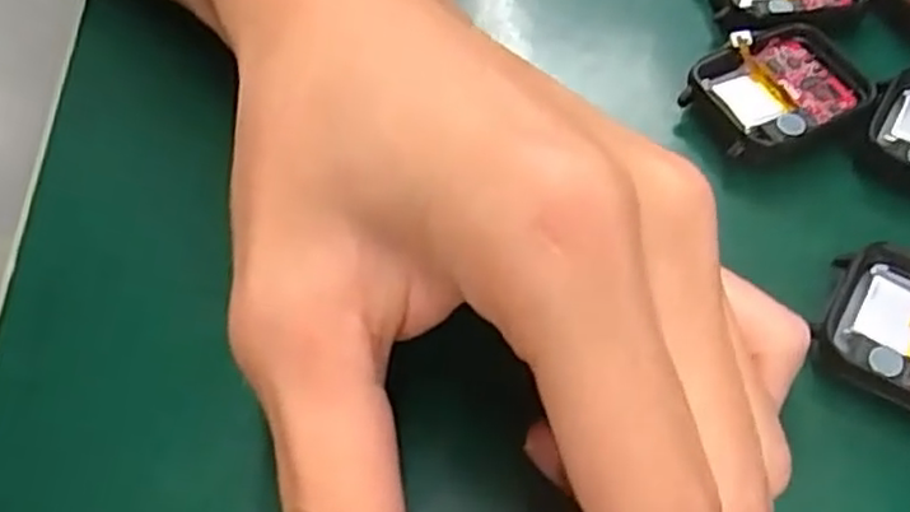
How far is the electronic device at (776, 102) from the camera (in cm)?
22.2
